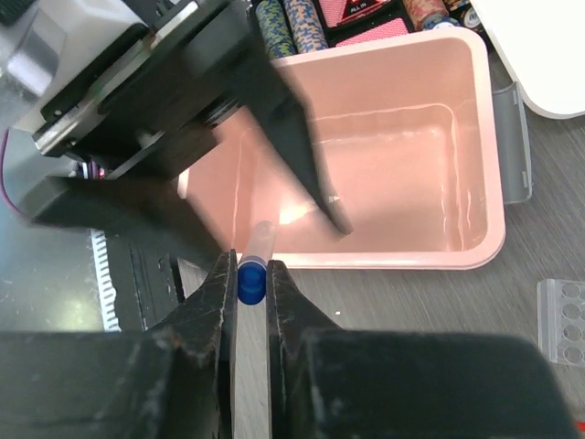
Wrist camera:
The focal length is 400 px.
**The spot at pixel (63, 298) vs the spot at pixel (19, 21): is the first one nearer the camera? (yes/no)**
No.

**Compute the depth difference, the spot at pixel (261, 112) minus the spot at pixel (125, 61). Roughly is fine.**
Around 2 centimeters.

**What depth would a depth sensor at the camera report for the spot at pixel (443, 187)? Roughly is fine.**
Around 46 centimeters.

**Next, the distance between the spot at pixel (63, 298) and the spot at pixel (125, 61). Roughly is fine.**
Around 58 centimeters.

**Estimate the camera's range to the spot at pixel (198, 56). Roughly is fine.**
Around 13 centimeters.

**Where along the depth axis is the spot at pixel (55, 155), counting from the camera? Roughly is fine.**
Around 15 centimeters.

**Distance, the spot at pixel (443, 187) to the spot at pixel (55, 155)? Roughly is fine.**
Around 41 centimeters.

